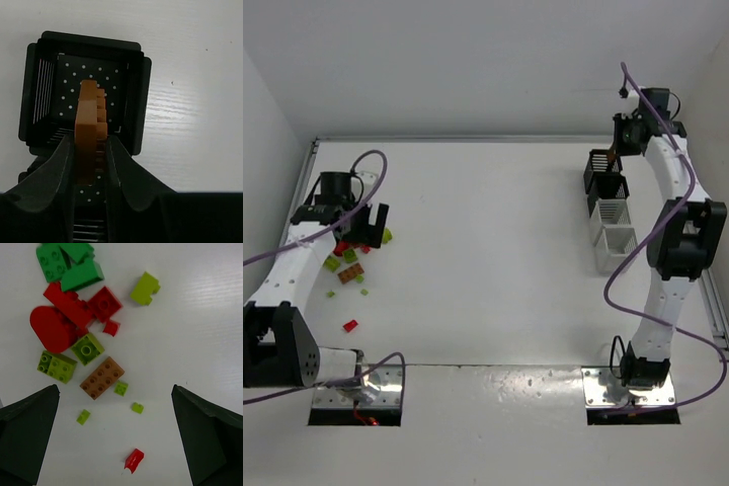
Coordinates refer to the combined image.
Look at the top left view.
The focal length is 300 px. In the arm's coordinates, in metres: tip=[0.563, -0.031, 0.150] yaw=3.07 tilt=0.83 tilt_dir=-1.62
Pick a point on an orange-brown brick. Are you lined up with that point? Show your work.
Orange-brown brick: at (90, 114)
Spot straight below the gripper: (90, 140)
Offset right in the image ~ 0.000 m
Offset up in the image ~ 0.013 m
Image right, in the arm's axes = (cos(yaw), sin(yaw)) = (cos(3.07), sin(3.07)) = (-0.997, 0.072)
Image up, in the arm's axes = (-sin(yaw), cos(yaw)) = (-0.072, -0.997)
Move = offset right * image right + offset up * image up = 0.000 * (-0.997, 0.072) + 0.013 * (-0.072, -0.997) = (-0.001, -0.013) m
Goal = tip + move = (0.563, -0.031) + (-0.001, -0.013) = (0.562, -0.044) m
Length of the move = sqrt((-0.001)**2 + (-0.013)**2) = 0.013 m
Lined up (within 0.02 m)? 0.013 < 0.02, so yes
